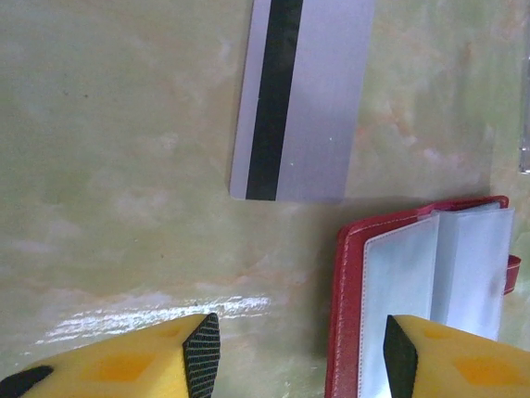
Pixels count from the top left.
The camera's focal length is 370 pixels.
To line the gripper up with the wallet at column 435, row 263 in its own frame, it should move 7.1 cm right and 5.2 cm down.
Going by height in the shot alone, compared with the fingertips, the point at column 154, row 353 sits lower.
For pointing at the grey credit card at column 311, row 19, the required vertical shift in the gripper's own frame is up.
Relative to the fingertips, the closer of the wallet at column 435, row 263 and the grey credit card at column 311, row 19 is the grey credit card.
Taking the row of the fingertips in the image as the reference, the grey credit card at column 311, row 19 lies above it.
